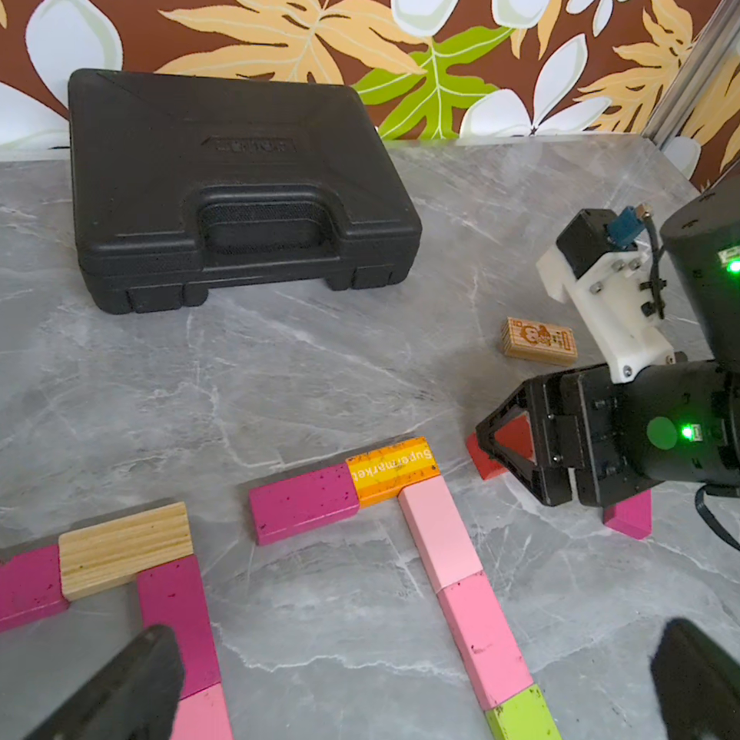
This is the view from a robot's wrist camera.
**Question:** how far is the hand from the orange block at (391, 468) at the finger tips
Reply in plain English.
**Answer:** Close to 9.3 inches.

**Question:** Please say distance from gripper finger tip until the magenta block at (170, 586). Reply in plain English.
**Answer:** 8.5 inches away.

